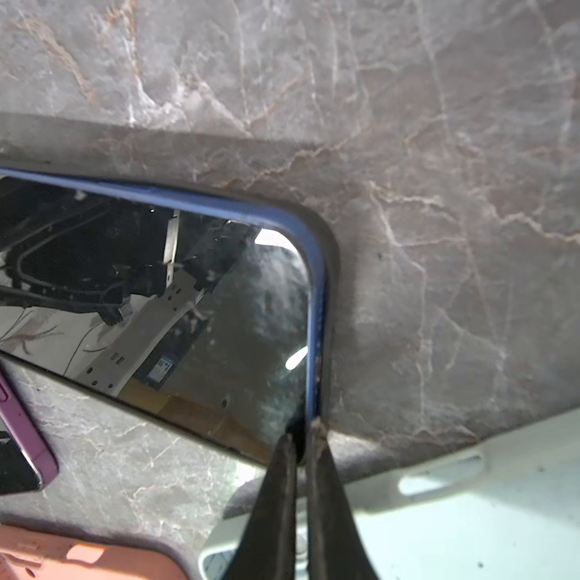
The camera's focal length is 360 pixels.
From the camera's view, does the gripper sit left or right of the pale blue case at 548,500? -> left
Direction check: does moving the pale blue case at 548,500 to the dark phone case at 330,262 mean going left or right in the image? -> left
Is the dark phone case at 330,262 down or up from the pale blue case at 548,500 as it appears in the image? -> up
